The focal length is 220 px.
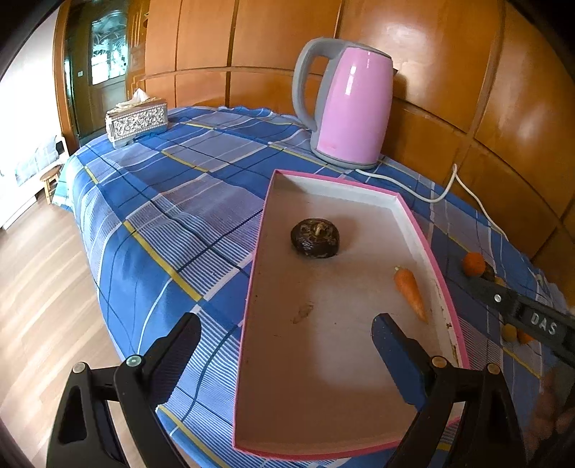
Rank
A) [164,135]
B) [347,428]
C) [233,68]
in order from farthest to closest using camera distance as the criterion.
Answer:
1. [233,68]
2. [164,135]
3. [347,428]

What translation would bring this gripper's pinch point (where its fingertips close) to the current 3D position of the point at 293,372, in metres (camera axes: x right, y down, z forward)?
(0.005, 0.053, 0.011)

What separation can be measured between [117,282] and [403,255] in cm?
33.5

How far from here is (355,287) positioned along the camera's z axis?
20.0 centimetres

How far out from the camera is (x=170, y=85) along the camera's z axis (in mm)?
722

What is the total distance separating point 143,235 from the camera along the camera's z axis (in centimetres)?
21.2

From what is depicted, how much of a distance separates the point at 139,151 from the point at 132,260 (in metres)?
0.340

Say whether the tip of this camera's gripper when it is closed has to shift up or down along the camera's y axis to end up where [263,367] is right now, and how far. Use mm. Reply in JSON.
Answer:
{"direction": "down", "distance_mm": 48}

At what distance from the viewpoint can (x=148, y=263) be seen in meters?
0.190

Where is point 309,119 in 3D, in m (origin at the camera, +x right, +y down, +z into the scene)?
(0.044, -0.236, 0.346)

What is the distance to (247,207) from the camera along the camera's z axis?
0.264m

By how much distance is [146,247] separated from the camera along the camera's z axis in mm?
201

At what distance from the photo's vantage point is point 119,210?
0.779 ft

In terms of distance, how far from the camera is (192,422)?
0.410ft

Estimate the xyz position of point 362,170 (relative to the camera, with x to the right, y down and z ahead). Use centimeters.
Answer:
(14.2, -14.7, 37.2)

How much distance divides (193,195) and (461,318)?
0.375m

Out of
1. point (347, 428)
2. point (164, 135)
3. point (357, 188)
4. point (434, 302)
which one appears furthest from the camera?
point (164, 135)

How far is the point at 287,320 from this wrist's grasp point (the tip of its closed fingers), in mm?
45

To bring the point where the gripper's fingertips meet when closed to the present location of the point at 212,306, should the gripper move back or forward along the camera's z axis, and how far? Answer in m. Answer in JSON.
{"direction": "forward", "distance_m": 0.040}

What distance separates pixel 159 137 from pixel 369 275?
0.556 meters

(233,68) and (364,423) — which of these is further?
(233,68)

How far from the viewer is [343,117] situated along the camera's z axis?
0.318m

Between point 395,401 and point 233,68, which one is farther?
point 233,68

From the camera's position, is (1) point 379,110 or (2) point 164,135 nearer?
(1) point 379,110

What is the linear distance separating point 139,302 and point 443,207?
517 millimetres

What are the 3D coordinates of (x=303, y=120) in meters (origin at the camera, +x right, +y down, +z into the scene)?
(0.033, -0.234, 0.348)

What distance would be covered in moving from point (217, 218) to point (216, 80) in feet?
2.353
